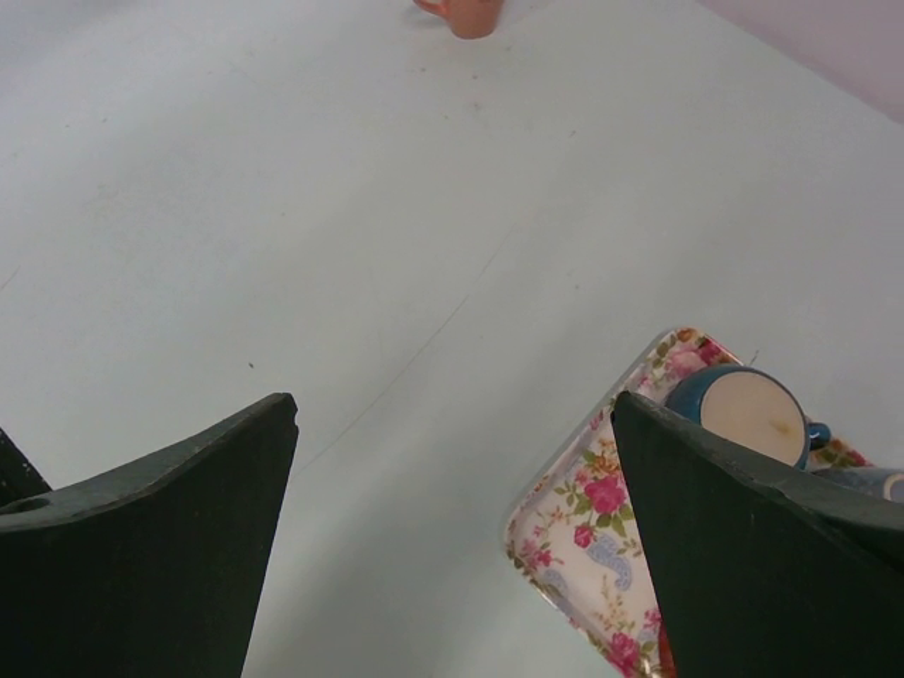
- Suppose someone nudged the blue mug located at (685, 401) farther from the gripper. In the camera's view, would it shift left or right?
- right
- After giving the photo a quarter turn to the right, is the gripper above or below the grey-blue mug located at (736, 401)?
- above
